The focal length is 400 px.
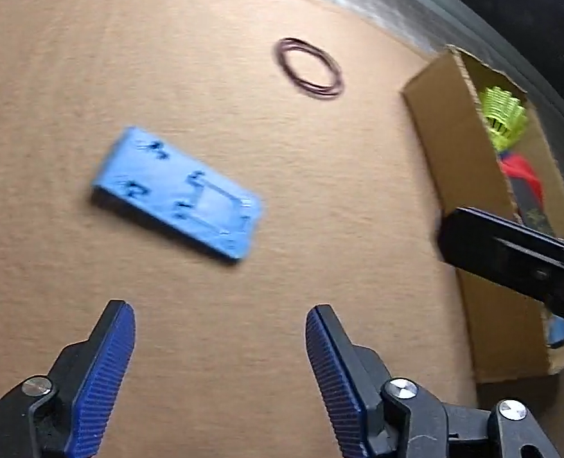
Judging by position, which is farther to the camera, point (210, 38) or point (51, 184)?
point (210, 38)

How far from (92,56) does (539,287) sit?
0.225m

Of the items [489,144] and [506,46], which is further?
[506,46]

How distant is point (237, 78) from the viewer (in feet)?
0.747

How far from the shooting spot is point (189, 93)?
0.206m

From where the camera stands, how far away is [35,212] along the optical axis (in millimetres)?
143

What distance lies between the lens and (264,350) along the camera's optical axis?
0.179 meters

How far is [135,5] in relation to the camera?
208 millimetres

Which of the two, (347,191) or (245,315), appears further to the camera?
(347,191)

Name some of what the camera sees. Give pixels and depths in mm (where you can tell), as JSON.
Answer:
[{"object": "cardboard box", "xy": [450, 147], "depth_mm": 277}, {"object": "dark wire ring", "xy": [309, 74]}]

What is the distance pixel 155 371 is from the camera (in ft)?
0.492

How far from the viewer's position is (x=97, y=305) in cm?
14.6

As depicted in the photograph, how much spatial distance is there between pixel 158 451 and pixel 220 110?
0.176 metres

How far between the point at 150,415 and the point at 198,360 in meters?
0.032

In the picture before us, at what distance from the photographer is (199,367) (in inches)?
6.32

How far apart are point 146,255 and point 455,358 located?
0.700 feet

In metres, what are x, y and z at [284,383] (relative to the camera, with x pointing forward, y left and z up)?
(0.178, -0.003, -0.073)

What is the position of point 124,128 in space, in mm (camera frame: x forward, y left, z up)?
(178, 76, 49)
